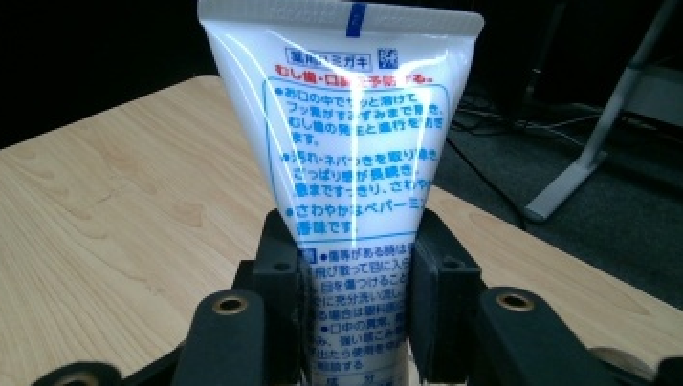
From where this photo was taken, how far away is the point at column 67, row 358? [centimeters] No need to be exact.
25 centimetres
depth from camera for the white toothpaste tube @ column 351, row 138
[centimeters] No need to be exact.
9 centimetres
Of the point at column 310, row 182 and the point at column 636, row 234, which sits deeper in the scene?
The point at column 636, row 234
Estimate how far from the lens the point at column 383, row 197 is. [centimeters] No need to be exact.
9 centimetres
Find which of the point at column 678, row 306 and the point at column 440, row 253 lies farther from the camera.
The point at column 678, row 306
